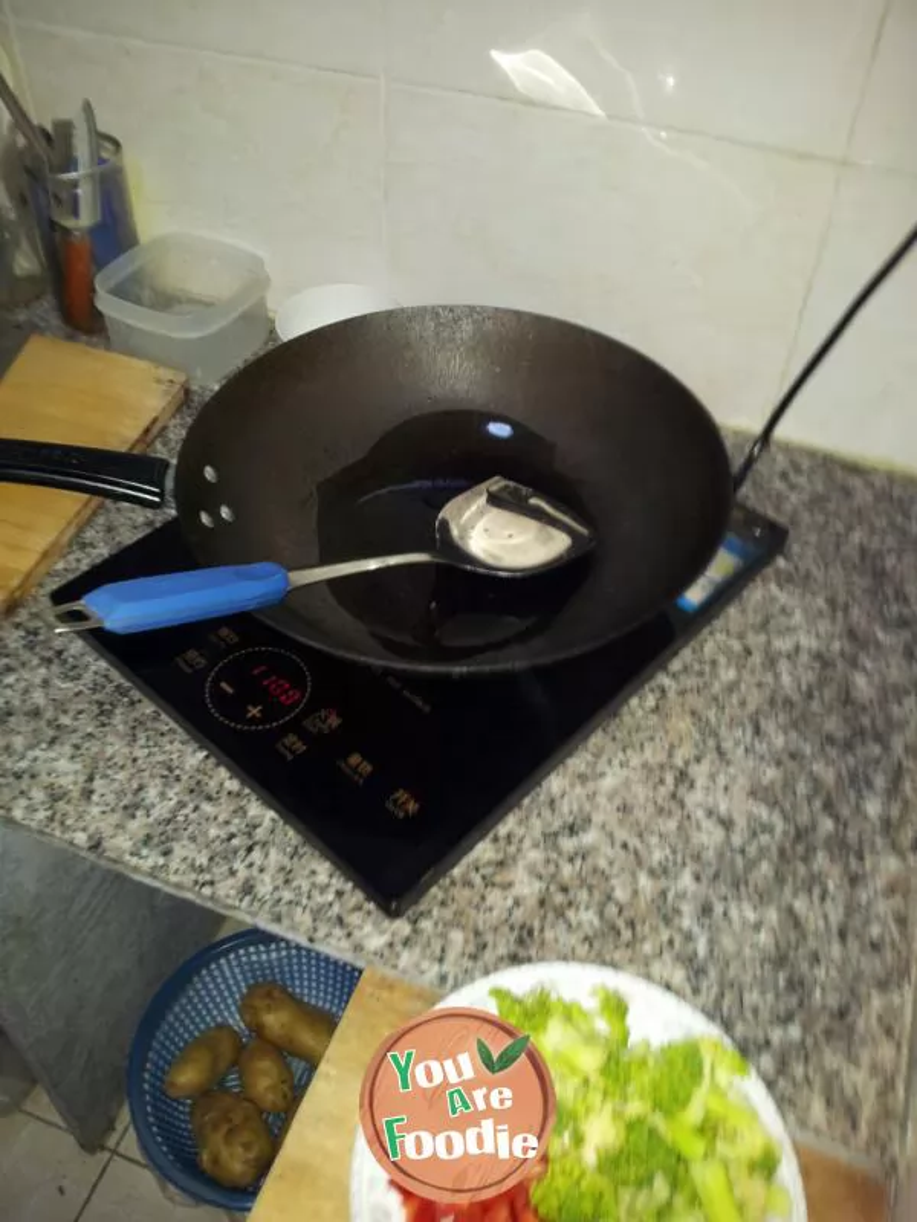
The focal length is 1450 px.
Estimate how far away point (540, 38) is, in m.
0.997
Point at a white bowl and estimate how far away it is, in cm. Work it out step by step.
Location: (329, 307)
Opposite edges: (274, 321), (393, 298)
Size in pixels = √((393 - 274)² + (321 - 298)²) = 121 px
True size ≈ 9.7 cm
Depth = focal length · true size / size in pixels = 1450 · 9.7 / 121 = 116.2 cm
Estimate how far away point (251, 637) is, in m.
0.957
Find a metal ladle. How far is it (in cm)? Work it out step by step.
Location: (460, 541)
Opposite edges: (57, 619), (584, 523)
Size in pixels = √((584 - 57)² + (619 - 523)²) = 536 px
True size ≈ 35.7 cm
Depth = focal length · true size / size in pixels = 1450 · 35.7 / 536 = 96.6 cm
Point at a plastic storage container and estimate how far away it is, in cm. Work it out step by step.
Location: (187, 304)
Opposite edges: (97, 290), (266, 316)
Size in pixels = √((266 - 97)² + (316 - 290)²) = 171 px
True size ≈ 13.9 cm
Depth = focal length · true size / size in pixels = 1450 · 13.9 / 171 = 117.9 cm
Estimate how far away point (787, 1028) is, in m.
0.828
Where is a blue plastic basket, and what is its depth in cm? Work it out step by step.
Location: (210, 1008)
Opposite edges: (149, 1161), (277, 938)
Size in pixels = √((277 - 149)² + (1161 - 938)²) = 257 px
True size ≈ 23.0 cm
Depth = focal length · true size / size in pixels = 1450 · 23.0 / 257 = 129.8 cm
